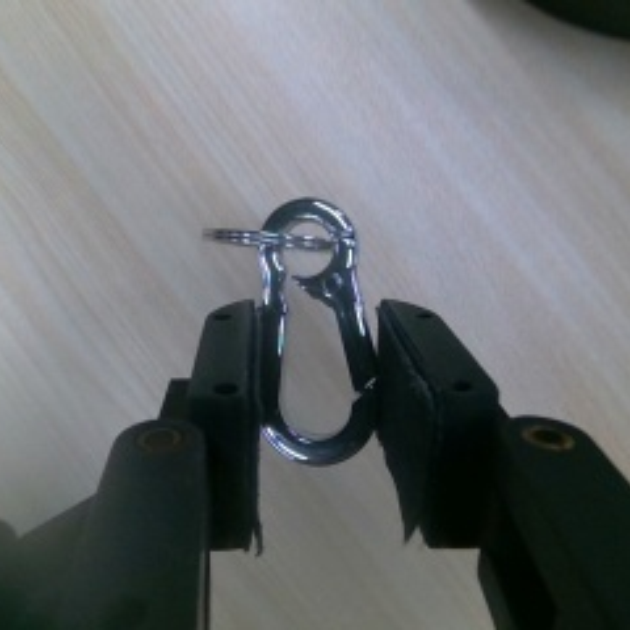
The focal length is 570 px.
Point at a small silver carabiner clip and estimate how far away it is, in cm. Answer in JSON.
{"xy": [332, 284], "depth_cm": 12.2}
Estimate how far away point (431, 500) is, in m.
0.079
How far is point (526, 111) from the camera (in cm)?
15.2
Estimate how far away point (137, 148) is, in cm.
15.7
